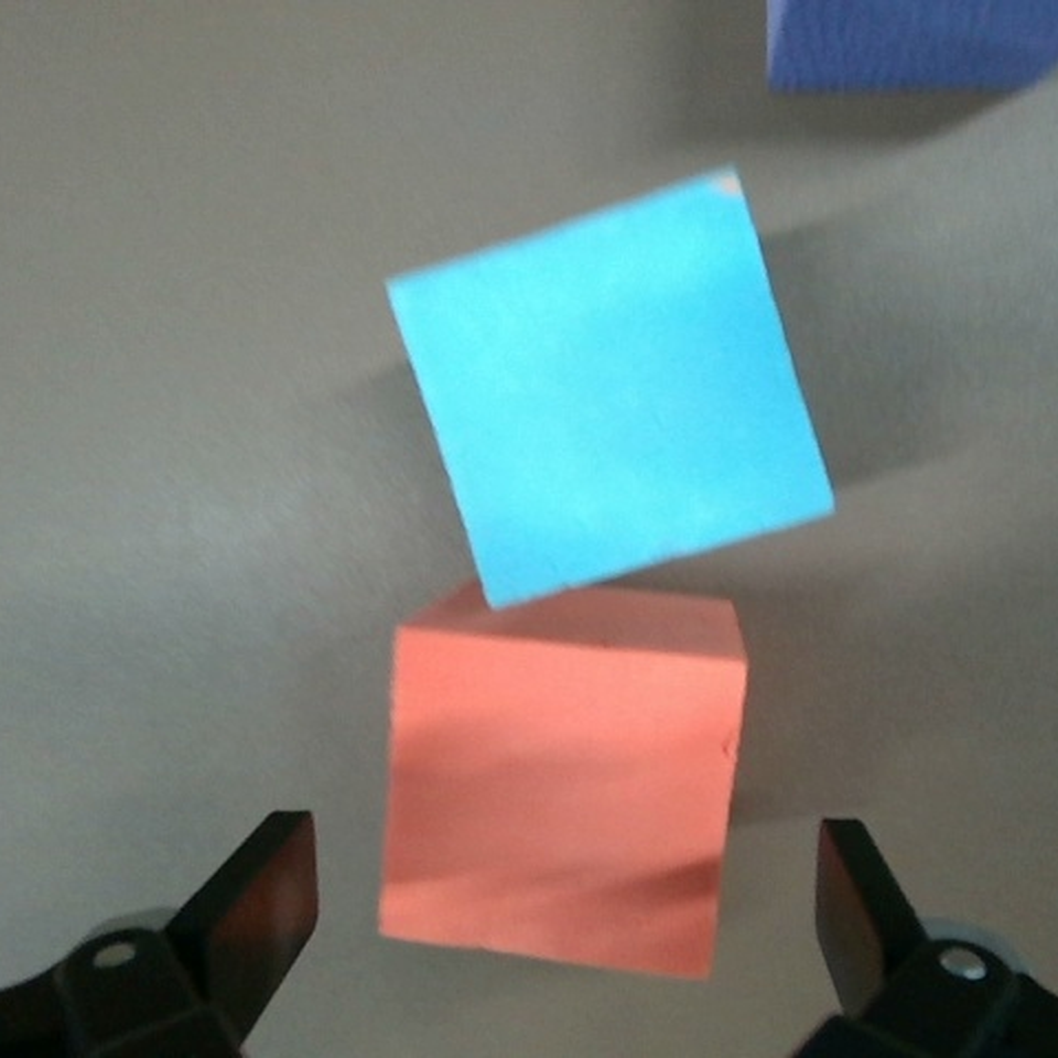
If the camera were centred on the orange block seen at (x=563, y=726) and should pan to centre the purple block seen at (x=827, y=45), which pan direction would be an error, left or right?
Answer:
left
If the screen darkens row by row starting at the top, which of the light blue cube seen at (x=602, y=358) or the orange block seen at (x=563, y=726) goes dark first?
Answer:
the light blue cube
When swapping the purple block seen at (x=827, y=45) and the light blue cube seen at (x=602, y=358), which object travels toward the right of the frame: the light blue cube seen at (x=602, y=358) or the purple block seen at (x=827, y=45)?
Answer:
the light blue cube
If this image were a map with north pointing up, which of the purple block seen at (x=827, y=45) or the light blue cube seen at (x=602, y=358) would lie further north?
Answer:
the purple block
